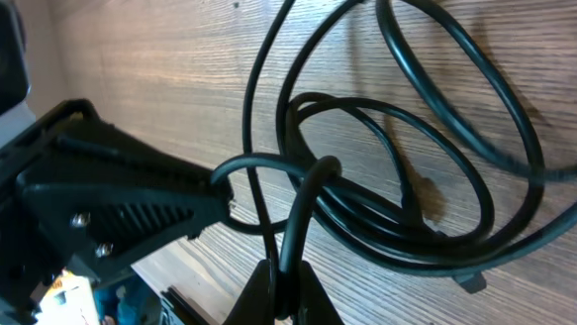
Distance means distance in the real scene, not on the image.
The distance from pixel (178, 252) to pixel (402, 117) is 16.5 inches.
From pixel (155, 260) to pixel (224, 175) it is 20.3 inches.
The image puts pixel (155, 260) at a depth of 22.7 inches.
